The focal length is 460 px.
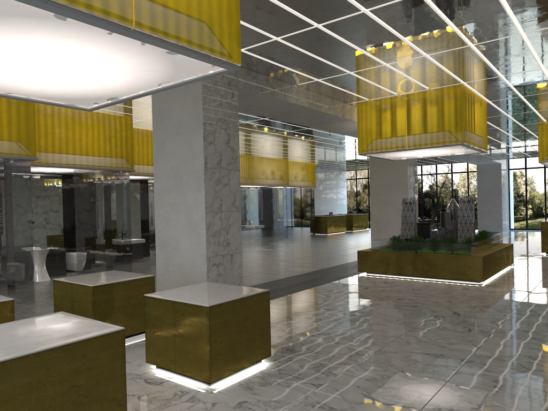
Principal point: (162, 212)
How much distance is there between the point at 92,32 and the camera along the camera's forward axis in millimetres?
4295

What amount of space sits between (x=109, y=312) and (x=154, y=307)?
5.45 feet

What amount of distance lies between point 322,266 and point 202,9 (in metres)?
15.3

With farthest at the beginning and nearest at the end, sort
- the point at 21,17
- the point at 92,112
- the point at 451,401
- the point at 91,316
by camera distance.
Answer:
the point at 92,112 → the point at 91,316 → the point at 451,401 → the point at 21,17

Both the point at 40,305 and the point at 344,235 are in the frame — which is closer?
the point at 40,305

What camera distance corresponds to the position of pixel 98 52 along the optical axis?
4.84 m

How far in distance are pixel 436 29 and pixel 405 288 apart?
24.1ft

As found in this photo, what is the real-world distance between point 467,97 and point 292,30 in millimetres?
8193

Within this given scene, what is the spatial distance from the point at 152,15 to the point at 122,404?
13.5 ft

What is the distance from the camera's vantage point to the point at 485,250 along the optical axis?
15.0 metres

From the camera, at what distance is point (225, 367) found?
6.40 m

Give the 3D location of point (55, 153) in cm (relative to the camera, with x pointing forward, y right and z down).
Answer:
(1454, -342, -187)

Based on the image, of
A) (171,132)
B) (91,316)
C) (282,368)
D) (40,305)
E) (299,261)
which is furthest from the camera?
(299,261)

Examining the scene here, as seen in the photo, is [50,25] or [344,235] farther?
[344,235]

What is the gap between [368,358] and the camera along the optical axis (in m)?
7.31

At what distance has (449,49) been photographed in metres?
10.3

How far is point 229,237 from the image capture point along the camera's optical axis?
10.8 m

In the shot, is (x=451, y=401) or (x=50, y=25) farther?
(x=451, y=401)

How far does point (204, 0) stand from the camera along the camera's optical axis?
501 cm

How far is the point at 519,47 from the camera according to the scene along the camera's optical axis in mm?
10237

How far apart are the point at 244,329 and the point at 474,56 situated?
919cm

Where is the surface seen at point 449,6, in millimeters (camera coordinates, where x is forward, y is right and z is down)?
(7995, 5024, -3611)

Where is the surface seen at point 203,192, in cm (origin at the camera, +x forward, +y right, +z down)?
(1015, 89, -45)
